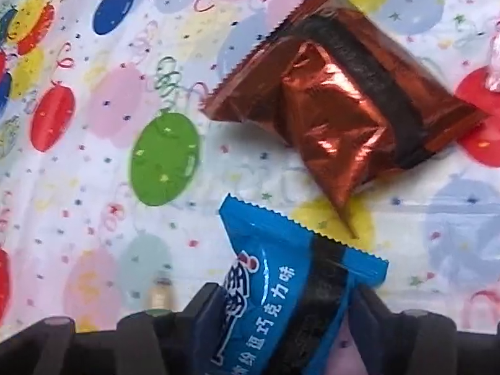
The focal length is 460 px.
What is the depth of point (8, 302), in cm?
24.0
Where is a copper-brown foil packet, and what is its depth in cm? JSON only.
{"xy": [327, 83], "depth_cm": 17.0}
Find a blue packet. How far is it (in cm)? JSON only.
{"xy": [289, 282], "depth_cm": 13.9}
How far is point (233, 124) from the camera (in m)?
0.232
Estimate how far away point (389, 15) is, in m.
0.228
